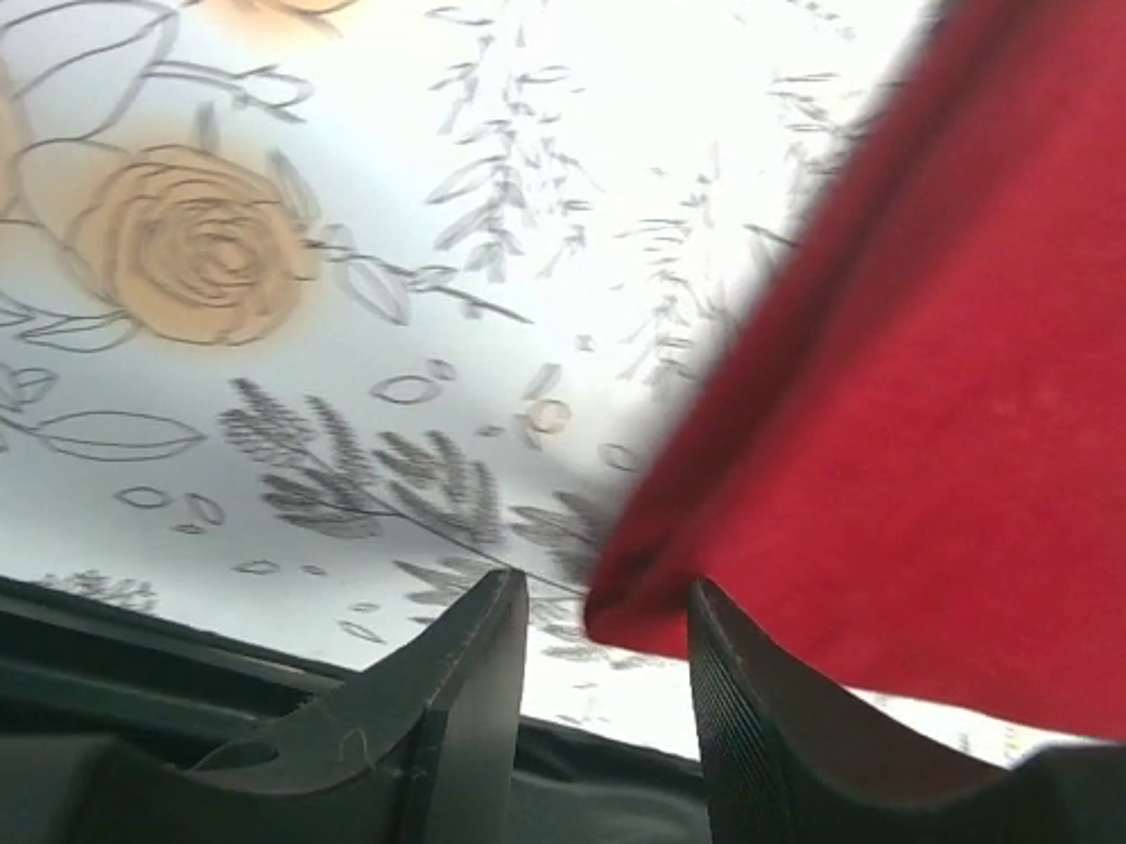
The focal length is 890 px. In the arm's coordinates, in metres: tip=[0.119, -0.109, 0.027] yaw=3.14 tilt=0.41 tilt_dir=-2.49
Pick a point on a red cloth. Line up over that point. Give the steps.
Red cloth: pixel (1014, 460)
Spot straight below the gripper: (569, 538)
Gap right in the picture ~ 0.084 m
Gap up in the picture ~ 0.008 m
Picture right, in the arm's axes = (cos(yaw), sin(yaw)) = (cos(3.14), sin(3.14)) = (-1.000, 0.002)
Picture up, in the arm's axes = (-sin(yaw), cos(yaw)) = (-0.002, -1.000)
Move = gap right * picture right + gap up * picture up = 0.084 * (-1.000, 0.002) + 0.008 * (-0.002, -1.000) = (-0.084, -0.008) m
Target = tip + move = (0.119, -0.109) + (-0.084, -0.008) = (0.035, -0.117) m
Distance to move = sqrt((-0.084)**2 + (-0.008)**2) = 0.084 m
Lined up already (within 0.02 m)? 0.084 >= 0.02, so no
